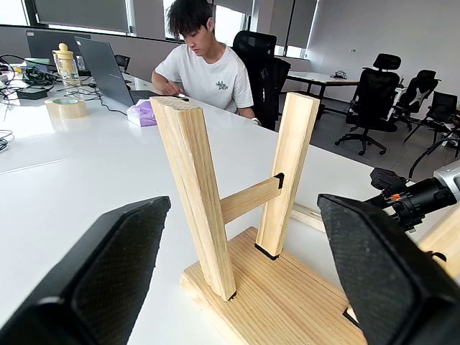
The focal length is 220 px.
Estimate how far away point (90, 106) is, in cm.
85.2
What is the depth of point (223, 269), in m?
0.222
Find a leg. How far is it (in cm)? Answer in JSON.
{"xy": [296, 129], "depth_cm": 24.8}
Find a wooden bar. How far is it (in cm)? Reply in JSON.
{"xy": [240, 203], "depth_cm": 22.8}
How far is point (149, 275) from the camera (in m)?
0.083
